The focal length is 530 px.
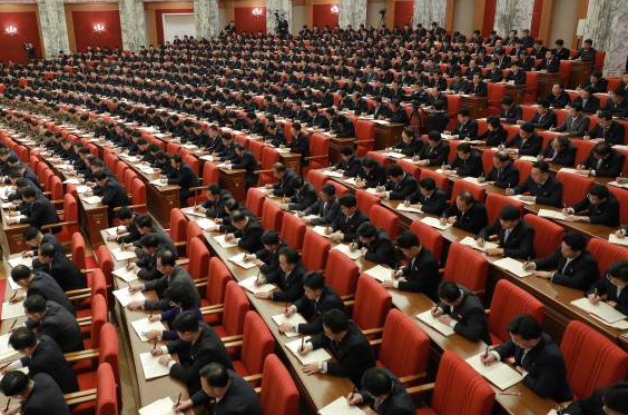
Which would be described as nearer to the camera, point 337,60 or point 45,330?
point 45,330

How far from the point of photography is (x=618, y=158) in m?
6.82

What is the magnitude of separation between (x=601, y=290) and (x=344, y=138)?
6090 millimetres

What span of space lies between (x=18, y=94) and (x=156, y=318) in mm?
15631

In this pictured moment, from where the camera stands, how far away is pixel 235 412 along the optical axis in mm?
3222

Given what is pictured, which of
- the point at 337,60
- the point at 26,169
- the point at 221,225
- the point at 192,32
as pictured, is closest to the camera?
the point at 221,225

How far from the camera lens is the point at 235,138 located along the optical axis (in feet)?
32.9

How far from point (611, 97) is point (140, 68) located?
1667 centimetres

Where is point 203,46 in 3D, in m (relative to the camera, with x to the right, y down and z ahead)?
(-5.00, -7.25, 23.10)

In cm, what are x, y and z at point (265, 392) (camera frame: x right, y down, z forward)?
(-34, 127, 361)

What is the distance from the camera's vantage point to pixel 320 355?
396cm

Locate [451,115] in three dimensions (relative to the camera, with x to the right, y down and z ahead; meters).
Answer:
(2.85, -1.95, 11.58)

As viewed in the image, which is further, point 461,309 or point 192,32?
point 192,32

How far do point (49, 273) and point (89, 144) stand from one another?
20.6 ft

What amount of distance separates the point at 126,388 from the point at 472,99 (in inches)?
362

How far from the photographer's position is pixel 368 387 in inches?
124

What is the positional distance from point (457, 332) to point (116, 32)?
25.8 m

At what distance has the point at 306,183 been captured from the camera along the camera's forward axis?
7.00m

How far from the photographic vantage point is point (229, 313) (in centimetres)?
460

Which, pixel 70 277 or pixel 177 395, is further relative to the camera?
pixel 70 277

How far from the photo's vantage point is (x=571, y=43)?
16907mm

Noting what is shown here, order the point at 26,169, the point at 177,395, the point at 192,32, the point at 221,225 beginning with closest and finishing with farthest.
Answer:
the point at 177,395, the point at 221,225, the point at 26,169, the point at 192,32

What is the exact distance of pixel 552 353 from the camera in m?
3.59
